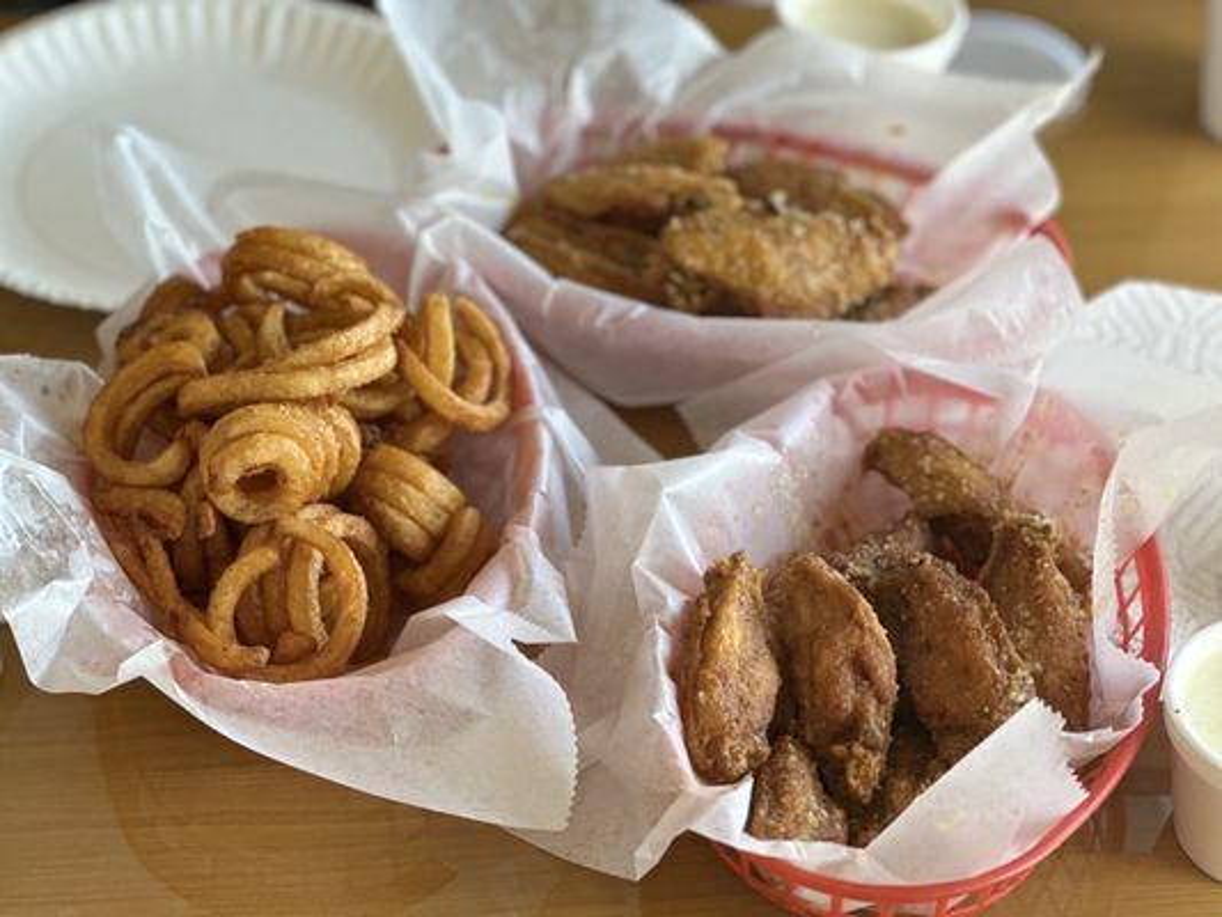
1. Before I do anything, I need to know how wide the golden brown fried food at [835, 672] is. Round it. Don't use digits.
three centimetres
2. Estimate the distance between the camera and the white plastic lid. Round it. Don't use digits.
one hundred twenty centimetres
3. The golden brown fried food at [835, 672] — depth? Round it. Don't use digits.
seventy-seven centimetres
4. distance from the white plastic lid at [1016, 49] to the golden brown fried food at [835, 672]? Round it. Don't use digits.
fifty-one centimetres
